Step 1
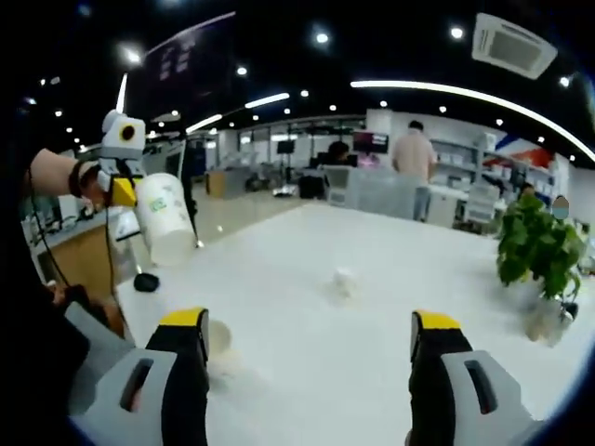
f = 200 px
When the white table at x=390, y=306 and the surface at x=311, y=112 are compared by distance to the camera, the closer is the white table at x=390, y=306.
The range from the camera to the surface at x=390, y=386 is 22 cm.
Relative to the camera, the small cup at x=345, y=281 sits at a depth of 39 cm.
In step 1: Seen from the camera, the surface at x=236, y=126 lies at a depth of 508 cm.
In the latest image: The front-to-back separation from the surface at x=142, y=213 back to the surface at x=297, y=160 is 520 cm.
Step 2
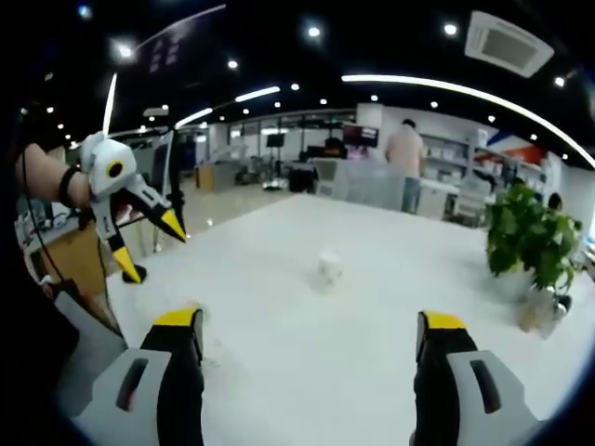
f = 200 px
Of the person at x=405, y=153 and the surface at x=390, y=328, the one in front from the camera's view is the surface at x=390, y=328.
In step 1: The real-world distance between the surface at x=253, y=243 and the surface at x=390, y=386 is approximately 63 cm.
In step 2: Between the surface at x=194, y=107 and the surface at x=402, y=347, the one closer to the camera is the surface at x=402, y=347.
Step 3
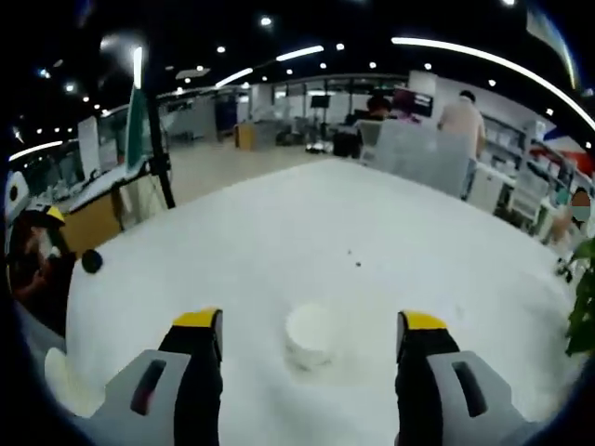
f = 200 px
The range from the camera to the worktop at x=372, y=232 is 41 cm.
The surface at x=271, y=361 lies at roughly 18 cm from the camera.
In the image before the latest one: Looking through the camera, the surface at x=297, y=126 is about 524 cm away.
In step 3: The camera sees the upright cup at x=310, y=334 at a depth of 14 cm.
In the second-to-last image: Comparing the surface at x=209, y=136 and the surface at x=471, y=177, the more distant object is the surface at x=209, y=136.
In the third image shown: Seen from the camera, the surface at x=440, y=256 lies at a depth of 34 cm.
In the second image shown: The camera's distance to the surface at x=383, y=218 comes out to 92 cm.
